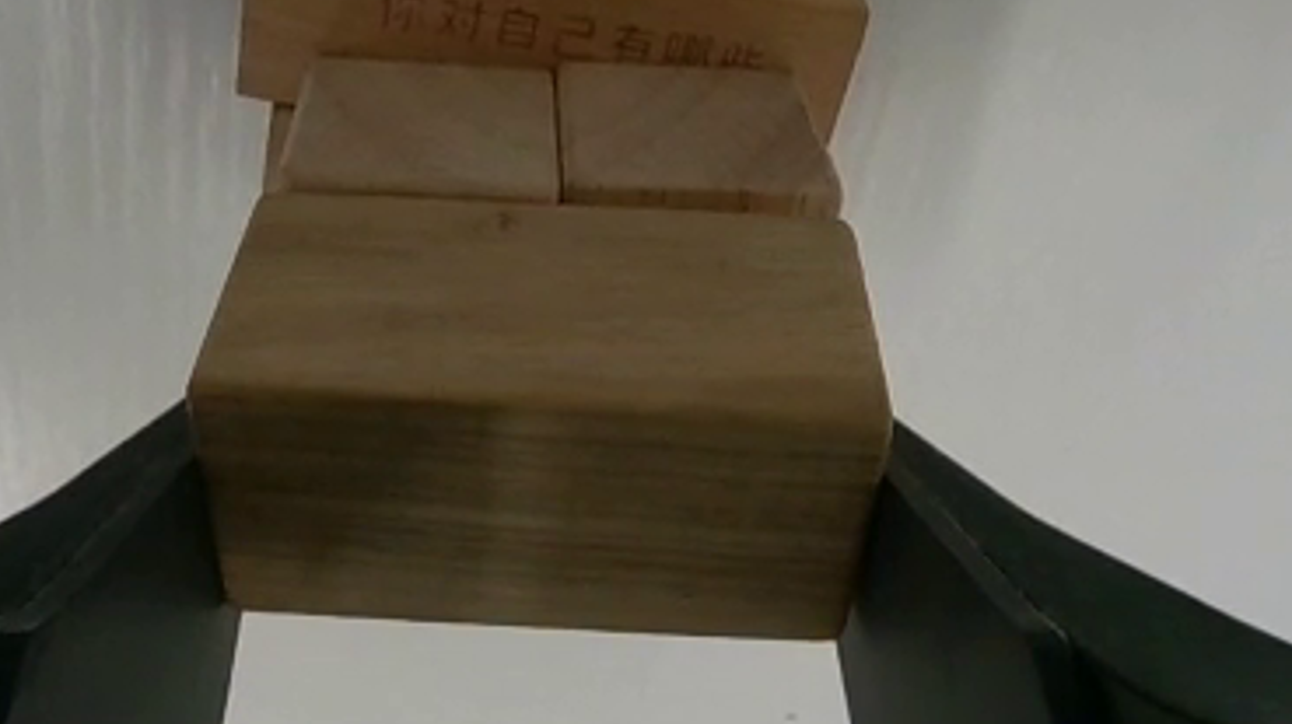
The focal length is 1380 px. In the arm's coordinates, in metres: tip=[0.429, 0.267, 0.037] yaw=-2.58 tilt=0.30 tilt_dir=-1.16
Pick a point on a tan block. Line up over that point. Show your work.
Tan block: at (586, 417)
Where the gripper would land: (528, 433)
Error right in the picture ≈ 0.004 m
Error up in the picture ≈ 0.021 m
Picture right, in the arm's axes = (cos(yaw), sin(yaw)) = (cos(-2.58), sin(-2.58)) = (-0.846, -0.533)
Picture up, in the arm's axes = (-sin(yaw), cos(yaw)) = (0.533, -0.846)
Move = error right × picture right + error up × picture up = 0.004 × (-0.846, -0.533) + 0.021 × (0.533, -0.846) = (0.008, -0.020) m
Goal = tip + move = (0.429, 0.267) + (0.008, -0.020) = (0.437, 0.247) m
Length of the move = √(0.008² + (-0.020)²) = 0.022 m
Lined up already (within 0.02 m)? 0.022 ≥ 0.02, so no
